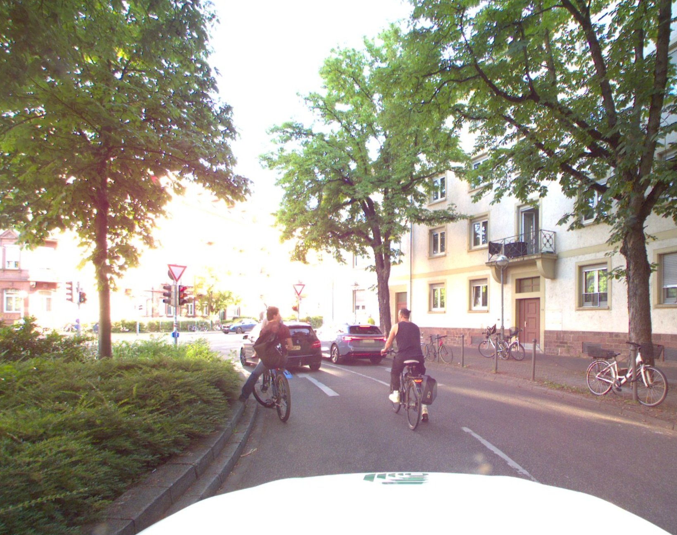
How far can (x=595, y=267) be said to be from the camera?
13481 millimetres

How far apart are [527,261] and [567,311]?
2.62 meters

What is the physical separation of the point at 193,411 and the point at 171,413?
0.78ft

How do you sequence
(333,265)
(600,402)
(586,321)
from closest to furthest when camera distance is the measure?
(600,402) < (586,321) < (333,265)

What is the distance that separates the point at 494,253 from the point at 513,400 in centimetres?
1120

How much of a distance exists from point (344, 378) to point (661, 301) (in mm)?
9825

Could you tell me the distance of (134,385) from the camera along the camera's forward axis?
16.4 feet

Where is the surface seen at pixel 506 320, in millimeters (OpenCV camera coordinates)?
(7673, 2346, 17210)

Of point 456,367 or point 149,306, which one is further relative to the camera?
point 149,306

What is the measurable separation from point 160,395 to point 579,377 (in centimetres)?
919

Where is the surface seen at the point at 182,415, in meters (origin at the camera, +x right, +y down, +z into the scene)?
(-1.71, 1.64, 4.54)

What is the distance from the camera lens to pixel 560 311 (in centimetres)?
1458

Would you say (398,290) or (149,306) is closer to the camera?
(398,290)

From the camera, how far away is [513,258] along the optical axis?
1596 centimetres

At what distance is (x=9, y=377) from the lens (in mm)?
5090

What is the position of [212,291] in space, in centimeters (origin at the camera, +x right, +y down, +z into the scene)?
(-1506, 313, 5164)

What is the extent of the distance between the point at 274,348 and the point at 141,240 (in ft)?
21.1

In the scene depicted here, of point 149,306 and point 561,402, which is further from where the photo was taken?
point 149,306

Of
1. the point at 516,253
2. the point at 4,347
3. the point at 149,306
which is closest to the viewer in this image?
the point at 4,347

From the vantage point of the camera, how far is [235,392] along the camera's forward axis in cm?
639

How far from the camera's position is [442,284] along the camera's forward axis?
21580 millimetres

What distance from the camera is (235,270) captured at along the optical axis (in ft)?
173

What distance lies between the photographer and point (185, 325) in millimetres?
46409
